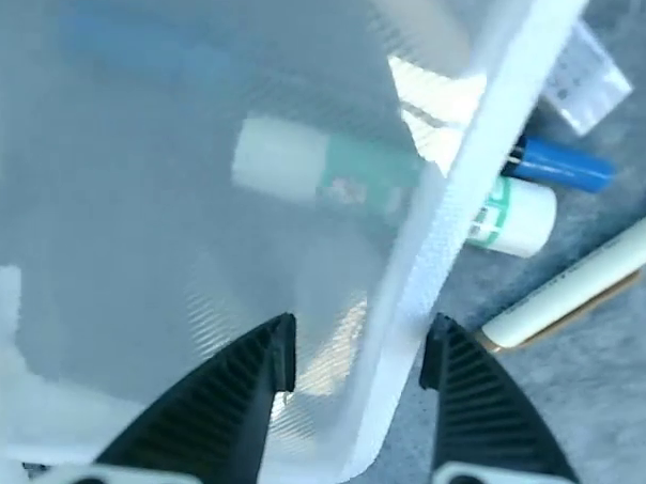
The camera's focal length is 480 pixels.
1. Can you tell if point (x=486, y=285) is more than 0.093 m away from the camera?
Yes.
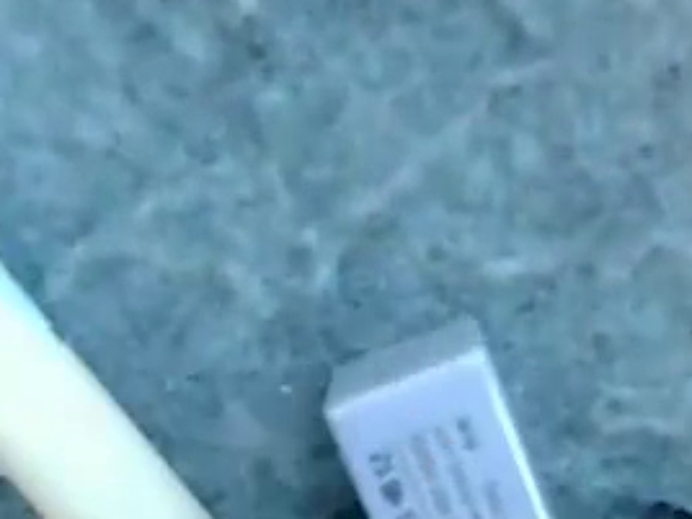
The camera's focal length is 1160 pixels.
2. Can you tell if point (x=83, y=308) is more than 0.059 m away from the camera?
Yes.
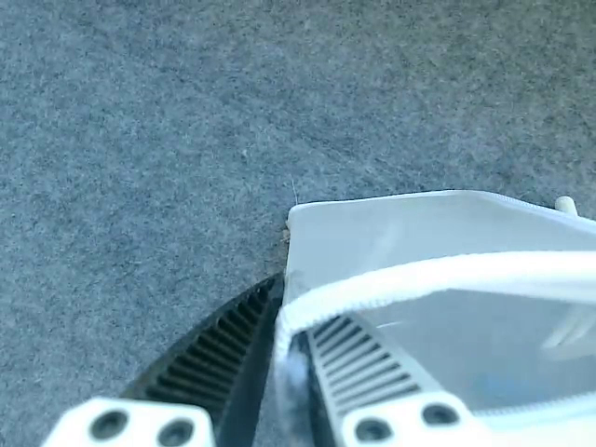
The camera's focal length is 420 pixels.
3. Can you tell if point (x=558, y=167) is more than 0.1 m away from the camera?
Yes.
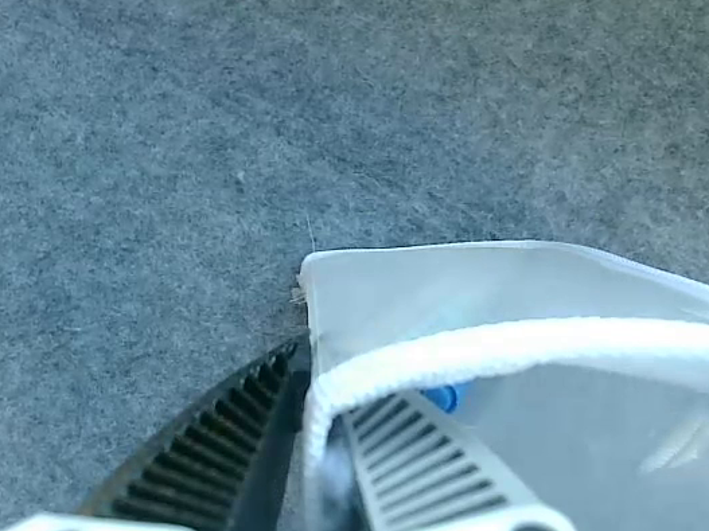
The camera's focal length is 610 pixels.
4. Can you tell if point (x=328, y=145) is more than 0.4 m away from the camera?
No.
